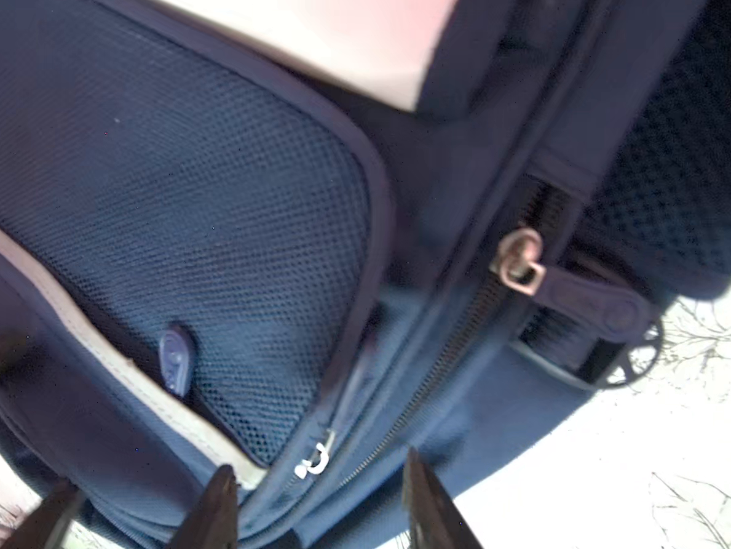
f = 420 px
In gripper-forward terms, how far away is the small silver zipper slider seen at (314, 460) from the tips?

About 2 centimeters.

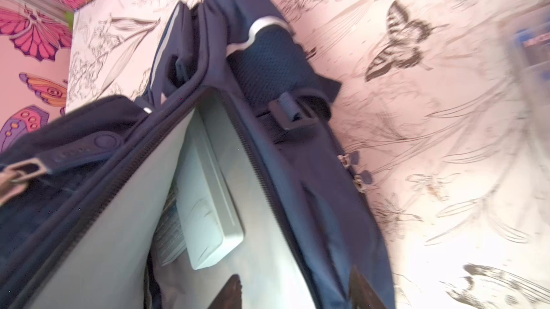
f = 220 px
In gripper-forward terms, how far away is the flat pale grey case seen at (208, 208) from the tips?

About 11 centimeters.

